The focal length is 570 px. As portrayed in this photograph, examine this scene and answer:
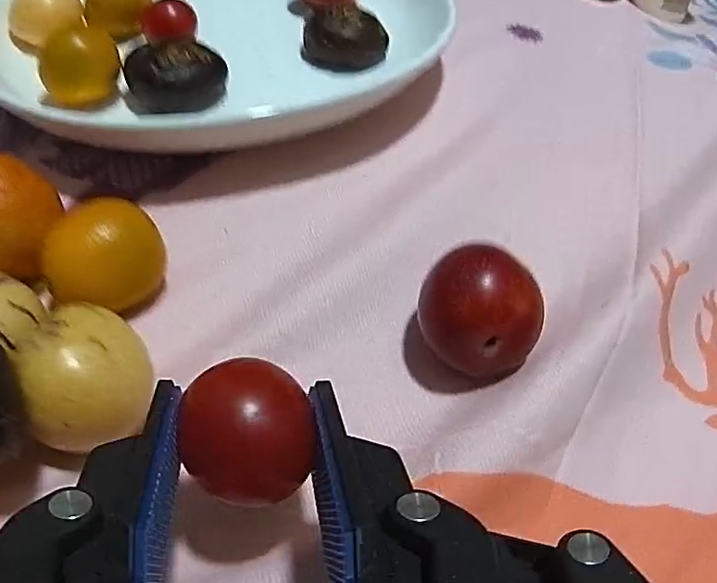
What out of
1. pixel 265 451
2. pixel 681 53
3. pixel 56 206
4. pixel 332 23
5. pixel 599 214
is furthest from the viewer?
pixel 681 53

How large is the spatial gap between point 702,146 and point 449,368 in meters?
0.215

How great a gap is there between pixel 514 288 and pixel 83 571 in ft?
0.429

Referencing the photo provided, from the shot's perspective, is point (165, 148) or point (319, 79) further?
point (319, 79)

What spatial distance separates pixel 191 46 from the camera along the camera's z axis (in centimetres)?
22.8

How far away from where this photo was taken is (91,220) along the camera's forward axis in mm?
160

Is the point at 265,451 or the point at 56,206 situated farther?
the point at 56,206

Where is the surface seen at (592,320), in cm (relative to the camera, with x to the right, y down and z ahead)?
(7.9, 1.0, 18.0)

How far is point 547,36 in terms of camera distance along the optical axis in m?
0.335

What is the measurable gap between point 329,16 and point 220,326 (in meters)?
0.164

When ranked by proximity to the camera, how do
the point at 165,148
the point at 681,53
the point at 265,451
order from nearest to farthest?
the point at 265,451, the point at 165,148, the point at 681,53

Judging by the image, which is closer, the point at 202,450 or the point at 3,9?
the point at 202,450

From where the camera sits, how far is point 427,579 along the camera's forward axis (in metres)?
0.069

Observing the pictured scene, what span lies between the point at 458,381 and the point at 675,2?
417 mm

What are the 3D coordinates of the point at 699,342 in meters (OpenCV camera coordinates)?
(0.137, 0.022, 0.197)

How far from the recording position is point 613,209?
23.2 centimetres

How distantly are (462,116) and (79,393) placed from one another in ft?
0.694

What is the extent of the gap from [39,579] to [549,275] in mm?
187

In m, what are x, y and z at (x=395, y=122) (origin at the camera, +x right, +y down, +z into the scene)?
(0.018, -0.076, 0.252)

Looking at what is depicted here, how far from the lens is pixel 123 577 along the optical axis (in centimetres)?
6.2

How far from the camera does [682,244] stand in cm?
20.6

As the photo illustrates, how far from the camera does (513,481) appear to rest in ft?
0.504

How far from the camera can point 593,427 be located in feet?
0.559
